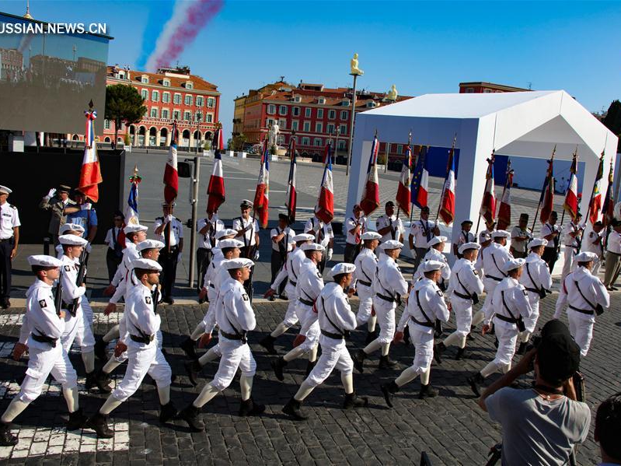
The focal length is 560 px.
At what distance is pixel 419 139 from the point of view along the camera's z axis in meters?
15.7

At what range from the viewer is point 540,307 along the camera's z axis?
515 inches

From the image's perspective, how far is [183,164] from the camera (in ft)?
39.5

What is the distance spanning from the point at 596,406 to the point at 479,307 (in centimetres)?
479

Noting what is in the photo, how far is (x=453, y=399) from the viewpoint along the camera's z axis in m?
7.63

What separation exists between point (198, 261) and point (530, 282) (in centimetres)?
662

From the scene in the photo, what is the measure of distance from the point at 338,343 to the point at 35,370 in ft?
11.0

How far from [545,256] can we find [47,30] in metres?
16.4

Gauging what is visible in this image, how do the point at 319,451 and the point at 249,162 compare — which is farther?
the point at 249,162

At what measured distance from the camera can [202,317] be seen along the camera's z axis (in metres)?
10.2

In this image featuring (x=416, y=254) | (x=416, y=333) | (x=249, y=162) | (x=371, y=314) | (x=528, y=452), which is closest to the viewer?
(x=528, y=452)

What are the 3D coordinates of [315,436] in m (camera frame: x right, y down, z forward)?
(0.06, 2.31, 6.34)

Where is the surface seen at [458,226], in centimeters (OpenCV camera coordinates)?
(375, -16, 1413)

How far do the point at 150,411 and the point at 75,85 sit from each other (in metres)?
14.7

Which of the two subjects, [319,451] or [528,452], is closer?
[528,452]

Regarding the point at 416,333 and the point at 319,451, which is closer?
the point at 319,451

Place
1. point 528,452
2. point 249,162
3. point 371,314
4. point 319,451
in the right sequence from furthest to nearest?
point 249,162
point 371,314
point 319,451
point 528,452

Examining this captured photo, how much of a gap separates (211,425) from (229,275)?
176 centimetres

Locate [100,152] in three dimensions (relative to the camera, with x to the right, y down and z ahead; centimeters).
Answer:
(-661, -254, 1751)

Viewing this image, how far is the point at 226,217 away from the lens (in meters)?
23.1

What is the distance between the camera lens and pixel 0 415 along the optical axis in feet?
20.6

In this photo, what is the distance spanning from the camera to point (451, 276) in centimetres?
923

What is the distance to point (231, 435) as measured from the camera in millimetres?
6221
